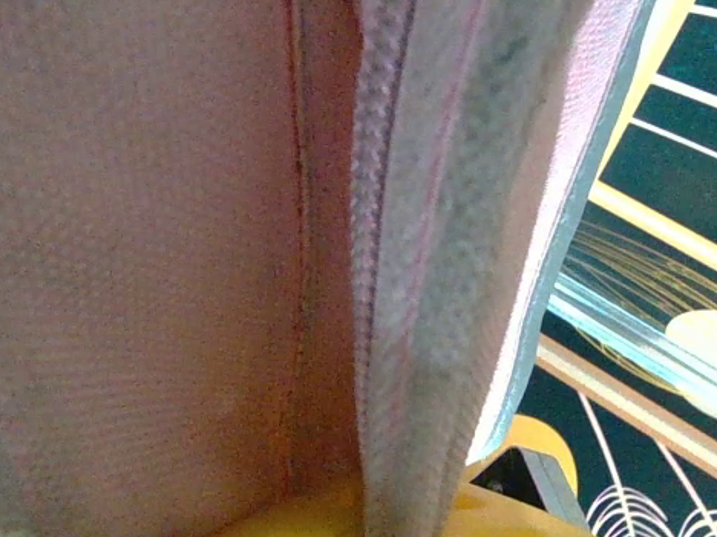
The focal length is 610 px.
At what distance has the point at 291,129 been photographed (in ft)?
0.223

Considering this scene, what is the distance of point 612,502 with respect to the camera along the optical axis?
77.9 centimetres

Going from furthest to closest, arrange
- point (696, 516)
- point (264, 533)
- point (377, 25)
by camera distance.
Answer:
point (696, 516), point (264, 533), point (377, 25)

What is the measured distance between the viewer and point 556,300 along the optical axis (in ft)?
2.780

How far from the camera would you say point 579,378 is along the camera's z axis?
830mm

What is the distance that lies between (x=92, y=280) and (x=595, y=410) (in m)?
0.858

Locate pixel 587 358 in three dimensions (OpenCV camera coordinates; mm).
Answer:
(321, 127, 837)

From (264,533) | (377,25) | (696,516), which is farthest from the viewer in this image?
(696,516)

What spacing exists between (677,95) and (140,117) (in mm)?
489

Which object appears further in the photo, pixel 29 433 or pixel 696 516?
pixel 696 516

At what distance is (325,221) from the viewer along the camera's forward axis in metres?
0.074

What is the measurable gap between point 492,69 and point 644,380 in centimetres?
87.8

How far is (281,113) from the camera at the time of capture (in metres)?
0.066

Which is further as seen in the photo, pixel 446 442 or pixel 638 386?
pixel 638 386

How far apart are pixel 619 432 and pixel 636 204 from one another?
14.27 inches

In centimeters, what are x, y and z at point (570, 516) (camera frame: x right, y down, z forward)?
(8.1, 9.4, 22.5)

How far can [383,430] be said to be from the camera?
6.2cm

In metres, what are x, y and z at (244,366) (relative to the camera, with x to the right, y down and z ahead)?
(-0.014, 0.012, 0.076)

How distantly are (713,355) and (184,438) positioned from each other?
0.837 meters

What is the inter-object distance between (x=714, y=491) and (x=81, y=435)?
90.7cm

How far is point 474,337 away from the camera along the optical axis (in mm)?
57

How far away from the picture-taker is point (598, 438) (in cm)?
80.4

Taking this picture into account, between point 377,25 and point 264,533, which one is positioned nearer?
point 377,25
